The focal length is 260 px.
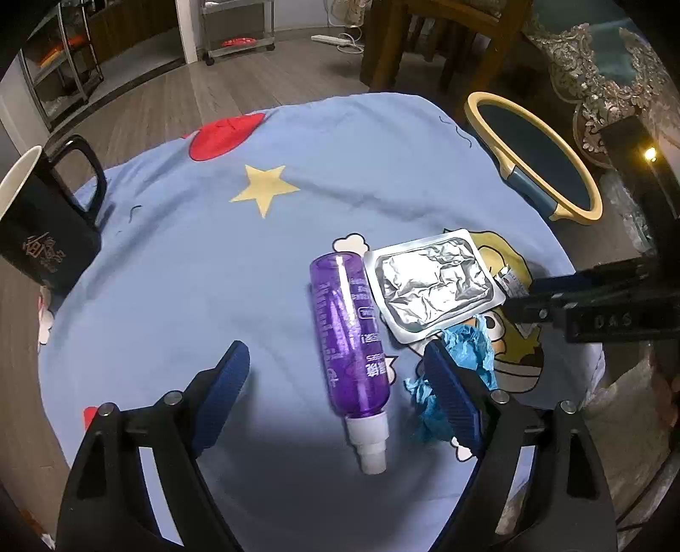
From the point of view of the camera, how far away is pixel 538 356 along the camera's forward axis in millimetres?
157

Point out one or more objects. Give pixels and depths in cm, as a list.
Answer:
- purple plastic bottle [349, 335]: 13.0 cm

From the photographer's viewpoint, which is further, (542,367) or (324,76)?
(324,76)

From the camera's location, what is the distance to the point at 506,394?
7.0 centimetres

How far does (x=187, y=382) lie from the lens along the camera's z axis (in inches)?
5.23

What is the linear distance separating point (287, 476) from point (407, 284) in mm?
145

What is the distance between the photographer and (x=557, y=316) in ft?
0.360

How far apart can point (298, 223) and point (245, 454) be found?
16.0 centimetres

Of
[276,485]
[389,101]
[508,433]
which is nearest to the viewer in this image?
[508,433]

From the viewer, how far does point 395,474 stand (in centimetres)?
12.3

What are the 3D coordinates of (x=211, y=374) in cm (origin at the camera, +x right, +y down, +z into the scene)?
(-4.7, 3.7, 8.6)

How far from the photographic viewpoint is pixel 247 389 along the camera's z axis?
5.43 inches

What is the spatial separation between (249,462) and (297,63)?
121.2cm

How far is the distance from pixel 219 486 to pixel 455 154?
34.8 cm

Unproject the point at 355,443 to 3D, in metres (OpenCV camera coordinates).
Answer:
(0.010, 0.089, 0.121)

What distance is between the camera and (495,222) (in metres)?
0.203

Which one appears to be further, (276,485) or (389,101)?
(389,101)

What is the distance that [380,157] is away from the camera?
0.728ft
